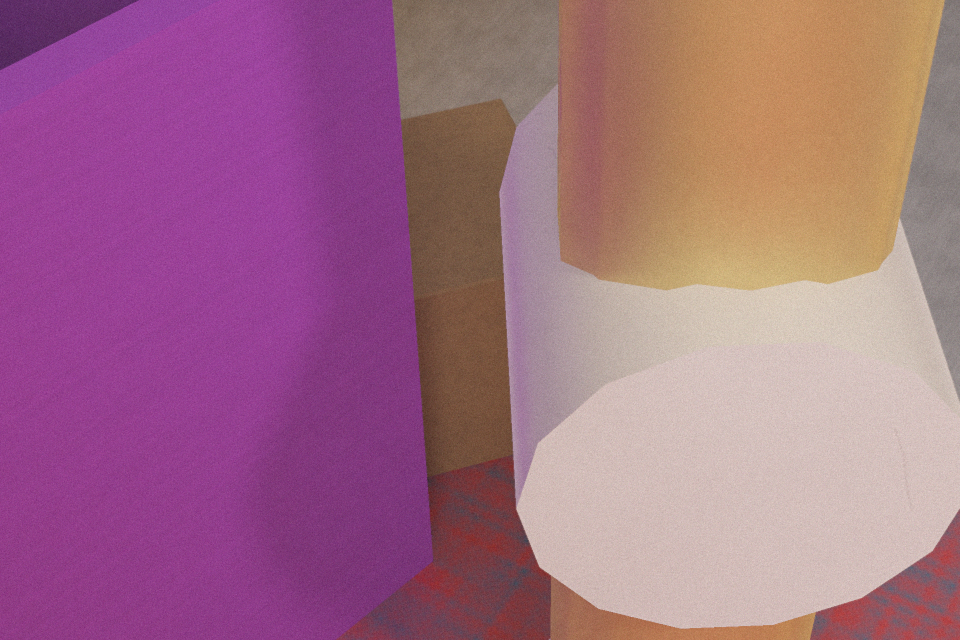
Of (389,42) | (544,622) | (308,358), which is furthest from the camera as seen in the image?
(544,622)

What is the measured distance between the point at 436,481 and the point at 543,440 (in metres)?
0.261

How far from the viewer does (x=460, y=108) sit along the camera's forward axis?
509 millimetres

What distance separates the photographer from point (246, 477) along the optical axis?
0.389 meters

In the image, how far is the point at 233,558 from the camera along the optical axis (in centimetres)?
40.2

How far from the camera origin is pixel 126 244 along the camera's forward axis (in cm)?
31.9

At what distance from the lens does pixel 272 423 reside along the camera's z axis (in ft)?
1.265

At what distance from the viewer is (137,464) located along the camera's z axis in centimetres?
35.6

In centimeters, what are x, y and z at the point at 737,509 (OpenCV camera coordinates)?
(4.2, 3.1, 25.8)

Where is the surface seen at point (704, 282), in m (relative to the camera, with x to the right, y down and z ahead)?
(0.034, -0.006, 0.240)

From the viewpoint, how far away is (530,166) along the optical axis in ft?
0.948

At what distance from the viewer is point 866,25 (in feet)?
0.685

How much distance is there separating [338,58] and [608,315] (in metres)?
0.118

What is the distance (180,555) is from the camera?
0.385 meters

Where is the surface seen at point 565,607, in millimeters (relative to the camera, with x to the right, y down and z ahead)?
(18, 59, 326)

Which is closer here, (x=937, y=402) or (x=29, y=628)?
(x=937, y=402)

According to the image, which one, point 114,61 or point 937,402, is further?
point 114,61

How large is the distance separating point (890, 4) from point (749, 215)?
0.036 m

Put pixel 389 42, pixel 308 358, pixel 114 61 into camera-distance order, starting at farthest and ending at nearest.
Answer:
pixel 308 358
pixel 389 42
pixel 114 61

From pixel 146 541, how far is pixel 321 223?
0.282 feet

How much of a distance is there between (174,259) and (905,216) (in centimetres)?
147.1

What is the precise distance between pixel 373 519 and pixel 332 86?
0.483ft
